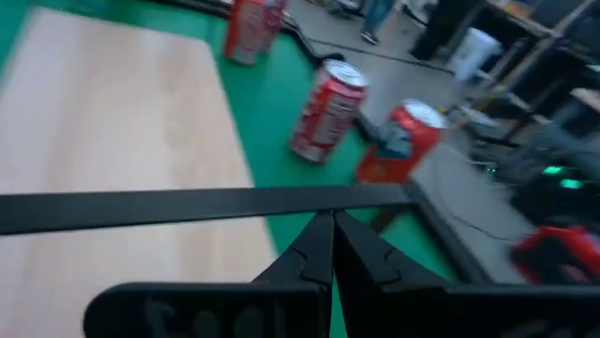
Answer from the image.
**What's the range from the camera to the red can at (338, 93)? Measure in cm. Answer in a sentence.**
The red can at (338, 93) is at a depth of 33.9cm.

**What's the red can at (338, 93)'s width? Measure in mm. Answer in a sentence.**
Width-wise, the red can at (338, 93) comes in at 58mm.

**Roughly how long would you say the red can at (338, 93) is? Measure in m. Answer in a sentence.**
The maximum extent of the red can at (338, 93) is roughly 0.124m.

